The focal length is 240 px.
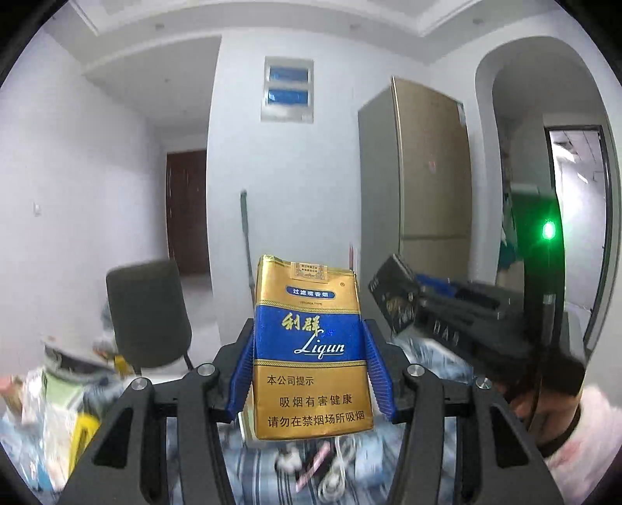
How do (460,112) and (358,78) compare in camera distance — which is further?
(358,78)

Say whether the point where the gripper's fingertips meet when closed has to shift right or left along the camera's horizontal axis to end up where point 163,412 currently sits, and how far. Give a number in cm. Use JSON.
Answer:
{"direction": "left", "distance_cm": 5.2}

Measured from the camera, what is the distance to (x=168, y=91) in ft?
5.577

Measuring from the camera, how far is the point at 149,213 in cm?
281.2

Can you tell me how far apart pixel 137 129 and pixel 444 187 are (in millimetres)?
3313

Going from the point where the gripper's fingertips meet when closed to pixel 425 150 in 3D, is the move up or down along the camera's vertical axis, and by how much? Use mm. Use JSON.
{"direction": "up", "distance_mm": 573}

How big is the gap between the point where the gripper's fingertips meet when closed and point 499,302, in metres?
0.147

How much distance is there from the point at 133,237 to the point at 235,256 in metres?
2.014

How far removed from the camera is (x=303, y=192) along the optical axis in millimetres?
1386

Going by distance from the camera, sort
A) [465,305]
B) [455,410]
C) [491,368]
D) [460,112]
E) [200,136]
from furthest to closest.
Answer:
[200,136] > [460,112] > [465,305] > [491,368] > [455,410]

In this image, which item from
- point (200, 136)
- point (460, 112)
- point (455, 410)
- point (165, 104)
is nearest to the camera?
point (455, 410)

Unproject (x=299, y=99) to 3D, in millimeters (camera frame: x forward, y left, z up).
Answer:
(1240, 72, 1015)

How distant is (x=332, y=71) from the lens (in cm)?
123.5

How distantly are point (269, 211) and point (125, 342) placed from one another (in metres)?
1.062

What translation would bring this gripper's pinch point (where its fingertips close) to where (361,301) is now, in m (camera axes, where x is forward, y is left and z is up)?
(1.432, -0.342, -0.229)

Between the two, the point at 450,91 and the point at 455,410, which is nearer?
the point at 455,410

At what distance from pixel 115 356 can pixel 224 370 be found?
199.6 cm

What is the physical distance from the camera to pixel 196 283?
349.4 cm

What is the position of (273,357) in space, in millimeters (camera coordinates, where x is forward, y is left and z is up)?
(92, 16, -40)

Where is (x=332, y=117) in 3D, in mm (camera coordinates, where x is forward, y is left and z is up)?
(1316, -139, 918)

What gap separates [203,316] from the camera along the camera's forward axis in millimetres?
2405

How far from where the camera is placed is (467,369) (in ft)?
1.227

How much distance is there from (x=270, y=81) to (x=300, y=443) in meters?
1.679

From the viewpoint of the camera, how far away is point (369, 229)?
1382mm

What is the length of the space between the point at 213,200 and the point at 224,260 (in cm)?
36.3

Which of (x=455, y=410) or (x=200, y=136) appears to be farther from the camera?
(x=200, y=136)

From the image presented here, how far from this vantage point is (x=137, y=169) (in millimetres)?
2295
